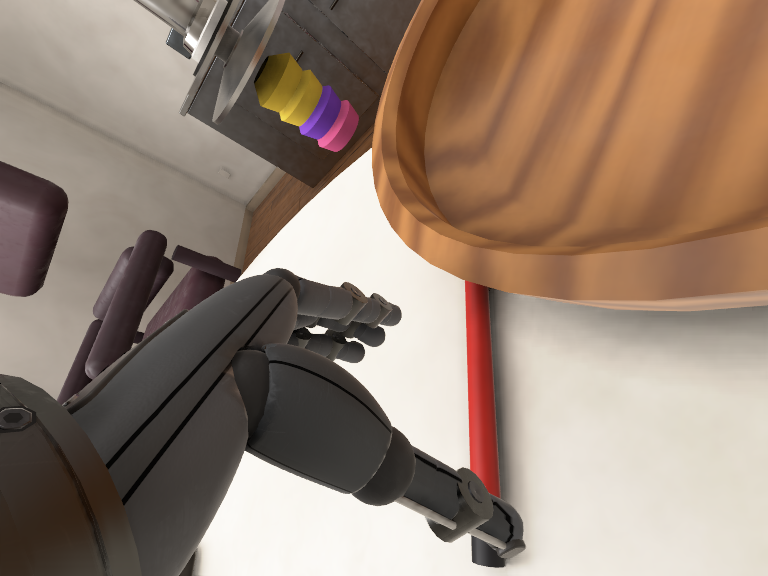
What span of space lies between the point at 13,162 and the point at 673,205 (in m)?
3.406

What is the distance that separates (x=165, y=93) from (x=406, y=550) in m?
3.313

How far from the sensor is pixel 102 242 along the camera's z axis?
8.202 feet

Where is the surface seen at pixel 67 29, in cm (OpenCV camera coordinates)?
(-198.8, -162.4, 231.6)

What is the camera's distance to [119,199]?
2.725 m

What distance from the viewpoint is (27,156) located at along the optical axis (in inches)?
95.59

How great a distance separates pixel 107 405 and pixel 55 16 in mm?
3397

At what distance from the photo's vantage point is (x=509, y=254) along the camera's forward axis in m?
0.148

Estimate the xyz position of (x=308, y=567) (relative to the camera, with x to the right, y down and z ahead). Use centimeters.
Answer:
(-6.1, 22.6, 29.8)

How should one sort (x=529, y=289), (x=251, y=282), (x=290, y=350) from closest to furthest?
(x=290, y=350) → (x=251, y=282) → (x=529, y=289)

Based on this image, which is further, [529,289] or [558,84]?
[558,84]

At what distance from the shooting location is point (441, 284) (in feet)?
0.983

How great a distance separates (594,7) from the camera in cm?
25.6

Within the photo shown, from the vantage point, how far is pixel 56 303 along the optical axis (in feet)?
7.096

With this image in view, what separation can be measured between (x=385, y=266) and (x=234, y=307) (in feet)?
0.923

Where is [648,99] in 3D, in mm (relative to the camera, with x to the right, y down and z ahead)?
(147, -105, 205)

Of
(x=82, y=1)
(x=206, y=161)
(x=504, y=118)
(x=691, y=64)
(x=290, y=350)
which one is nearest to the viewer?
(x=290, y=350)

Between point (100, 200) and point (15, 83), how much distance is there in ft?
3.126

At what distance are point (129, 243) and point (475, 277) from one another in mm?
3096

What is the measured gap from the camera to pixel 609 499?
0.170 m

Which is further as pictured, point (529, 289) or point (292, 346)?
point (529, 289)

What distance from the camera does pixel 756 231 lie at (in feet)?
0.308

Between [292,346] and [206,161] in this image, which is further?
[206,161]
